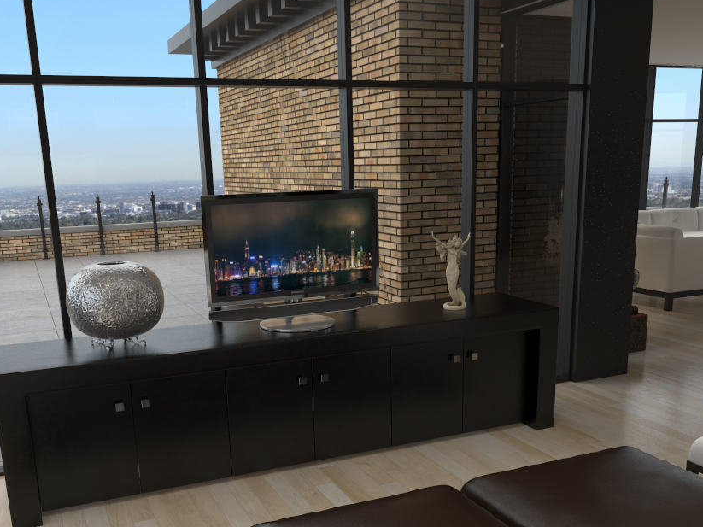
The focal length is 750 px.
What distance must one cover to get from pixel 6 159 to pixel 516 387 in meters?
3.06

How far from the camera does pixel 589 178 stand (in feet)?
17.2

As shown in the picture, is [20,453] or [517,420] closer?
[20,453]

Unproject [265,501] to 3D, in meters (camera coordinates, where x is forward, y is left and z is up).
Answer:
(3.55, 0.42, -1.15)

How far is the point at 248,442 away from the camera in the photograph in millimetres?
3803

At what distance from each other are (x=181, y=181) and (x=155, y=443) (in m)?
1.47

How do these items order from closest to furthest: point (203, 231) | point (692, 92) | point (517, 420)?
point (203, 231) < point (517, 420) < point (692, 92)

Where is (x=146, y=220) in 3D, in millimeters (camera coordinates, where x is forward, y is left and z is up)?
(4177, 1124, 231)

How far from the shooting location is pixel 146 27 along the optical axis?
4087 mm

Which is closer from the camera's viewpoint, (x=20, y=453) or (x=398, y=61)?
(x=20, y=453)

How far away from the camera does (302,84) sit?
441cm

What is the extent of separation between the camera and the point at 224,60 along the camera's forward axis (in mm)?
4268

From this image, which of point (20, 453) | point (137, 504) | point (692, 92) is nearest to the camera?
point (20, 453)

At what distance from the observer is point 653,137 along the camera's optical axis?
10.8 meters

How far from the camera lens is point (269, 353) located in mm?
3708

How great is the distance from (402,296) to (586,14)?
218 cm

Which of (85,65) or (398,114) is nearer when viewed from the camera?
(85,65)

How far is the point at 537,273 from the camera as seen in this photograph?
530 centimetres

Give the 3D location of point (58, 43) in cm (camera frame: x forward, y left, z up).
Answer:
(392, 147, 109)

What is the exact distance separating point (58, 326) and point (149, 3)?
1753 mm

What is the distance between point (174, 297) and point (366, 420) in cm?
129

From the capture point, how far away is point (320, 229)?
4.08m

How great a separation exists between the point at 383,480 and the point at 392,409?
0.47 m
